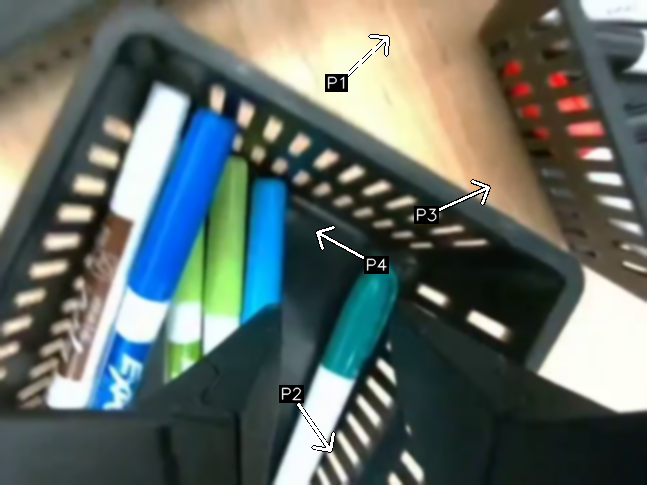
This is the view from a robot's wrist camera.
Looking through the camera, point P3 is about 15 cm away.
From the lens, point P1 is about 14 cm away.
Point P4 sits 14 cm from the camera.
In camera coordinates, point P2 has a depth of 14 cm.
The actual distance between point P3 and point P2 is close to 10 cm.
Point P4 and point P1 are 6 cm apart.
